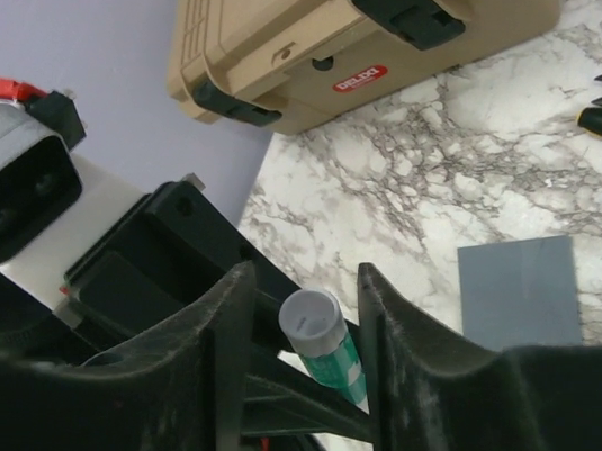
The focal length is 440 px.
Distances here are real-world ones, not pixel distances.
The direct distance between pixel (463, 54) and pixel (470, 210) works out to seventeen centimetres.
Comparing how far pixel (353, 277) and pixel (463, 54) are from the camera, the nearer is pixel (463, 54).
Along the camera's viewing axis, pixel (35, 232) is seventeen centimetres out.
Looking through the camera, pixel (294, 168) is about seventy centimetres away.
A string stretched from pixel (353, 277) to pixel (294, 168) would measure twenty-two centimetres.
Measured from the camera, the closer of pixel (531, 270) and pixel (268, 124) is pixel (531, 270).
